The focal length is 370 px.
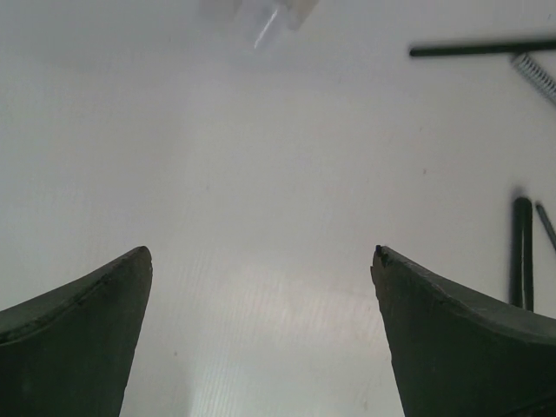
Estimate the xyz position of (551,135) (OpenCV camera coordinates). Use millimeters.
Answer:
(184, -49, 255)

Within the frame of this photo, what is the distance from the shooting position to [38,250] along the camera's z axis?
0.254 metres

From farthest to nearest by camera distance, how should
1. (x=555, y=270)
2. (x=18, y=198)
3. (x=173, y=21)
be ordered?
(x=555, y=270) → (x=18, y=198) → (x=173, y=21)

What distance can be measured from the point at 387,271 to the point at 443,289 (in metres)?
0.035

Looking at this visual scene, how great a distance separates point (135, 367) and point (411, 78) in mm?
286

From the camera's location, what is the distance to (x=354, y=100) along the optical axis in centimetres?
24.2

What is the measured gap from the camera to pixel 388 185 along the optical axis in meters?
0.257

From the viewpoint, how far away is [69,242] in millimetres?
254

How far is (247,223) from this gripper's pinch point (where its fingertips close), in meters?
0.110

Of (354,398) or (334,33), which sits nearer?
(334,33)

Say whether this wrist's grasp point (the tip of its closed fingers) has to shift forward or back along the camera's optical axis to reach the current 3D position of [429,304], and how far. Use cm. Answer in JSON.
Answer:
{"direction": "back", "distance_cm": 5.2}

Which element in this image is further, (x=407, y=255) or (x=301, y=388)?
(x=301, y=388)

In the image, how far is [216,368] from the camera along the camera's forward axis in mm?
285

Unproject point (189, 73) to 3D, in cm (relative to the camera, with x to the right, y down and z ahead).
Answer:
(-5.5, -8.5, 23.2)

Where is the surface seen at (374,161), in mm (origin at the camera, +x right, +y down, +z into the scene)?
(65, -32, 253)

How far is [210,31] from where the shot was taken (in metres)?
0.227

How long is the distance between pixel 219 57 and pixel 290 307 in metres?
0.179

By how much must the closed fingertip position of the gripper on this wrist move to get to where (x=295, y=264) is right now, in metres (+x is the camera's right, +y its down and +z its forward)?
(0.019, 0.022, 0.118)

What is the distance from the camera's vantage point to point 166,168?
245 millimetres

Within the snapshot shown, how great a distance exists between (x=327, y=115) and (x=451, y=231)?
12.1 cm

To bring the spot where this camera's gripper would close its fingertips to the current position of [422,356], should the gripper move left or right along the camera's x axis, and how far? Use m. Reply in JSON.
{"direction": "right", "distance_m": 0.046}

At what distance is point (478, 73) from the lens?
0.796 ft

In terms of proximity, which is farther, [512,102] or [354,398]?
[354,398]

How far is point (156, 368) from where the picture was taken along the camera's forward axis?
0.926 ft

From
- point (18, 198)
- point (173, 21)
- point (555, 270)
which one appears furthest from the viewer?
point (555, 270)

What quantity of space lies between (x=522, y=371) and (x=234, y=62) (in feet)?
0.713

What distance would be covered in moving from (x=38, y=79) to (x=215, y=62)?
0.365ft
